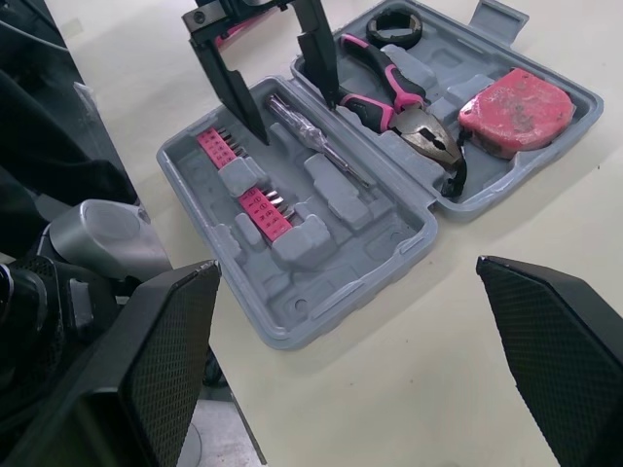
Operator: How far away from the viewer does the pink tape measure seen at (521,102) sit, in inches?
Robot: 9.5 in from the camera.
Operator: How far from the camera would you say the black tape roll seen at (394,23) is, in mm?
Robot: I'd estimate 327 mm.
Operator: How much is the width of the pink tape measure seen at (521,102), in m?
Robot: About 0.057 m across.
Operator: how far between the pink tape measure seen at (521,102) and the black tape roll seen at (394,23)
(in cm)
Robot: Looks like 14.4 cm.
